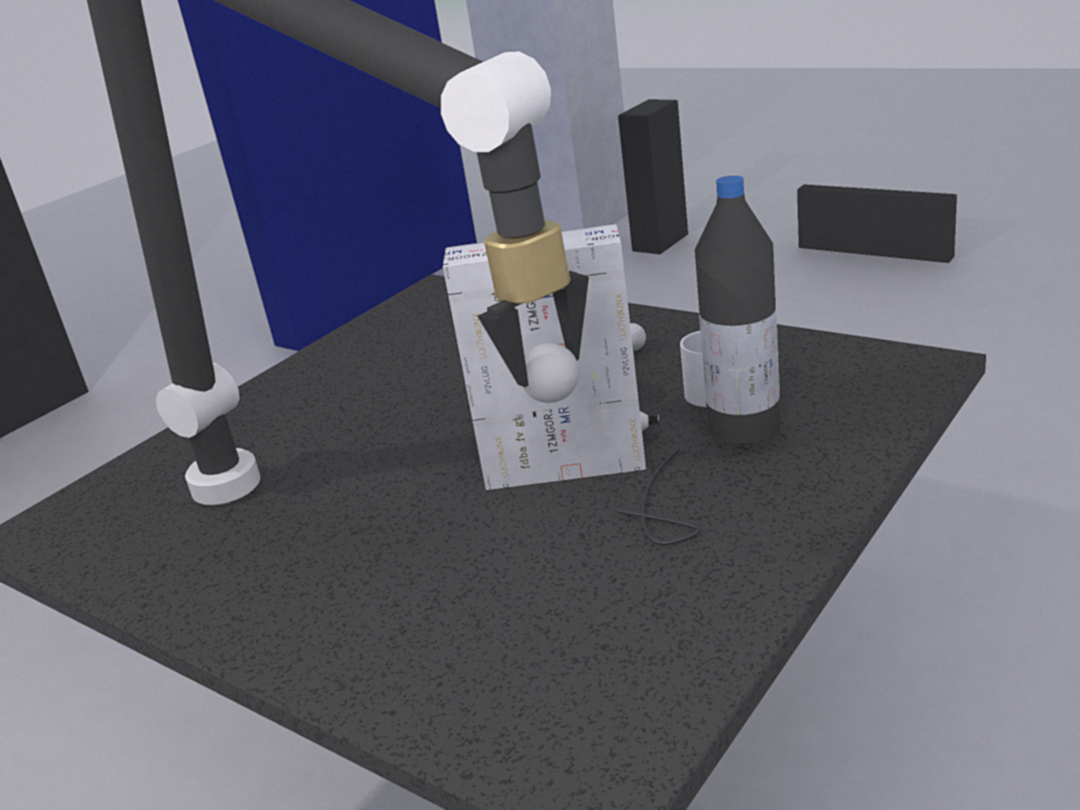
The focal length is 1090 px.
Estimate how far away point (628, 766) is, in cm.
88.5
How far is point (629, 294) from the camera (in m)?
3.354
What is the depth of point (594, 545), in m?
1.158
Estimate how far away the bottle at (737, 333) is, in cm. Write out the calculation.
Actual size ~ 31.6 cm
Edges: (731, 175), (742, 442)
Size in pixels = sqrt((742 - 731)**2 + (442 - 175)**2) = 267 px
Distance = focal length * actual size / size in pixels = 1090 * 31.6 / 267 = 129.0 cm
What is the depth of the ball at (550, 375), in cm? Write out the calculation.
Actual size ~ 5.5 cm
Edges: (549, 403), (553, 343)
Size in pixels = sqrt((553 - 549)**2 + (403 - 343)**2) = 60 px
Distance = focal length * actual size / size in pixels = 1090 * 5.5 / 60 = 99.9 cm
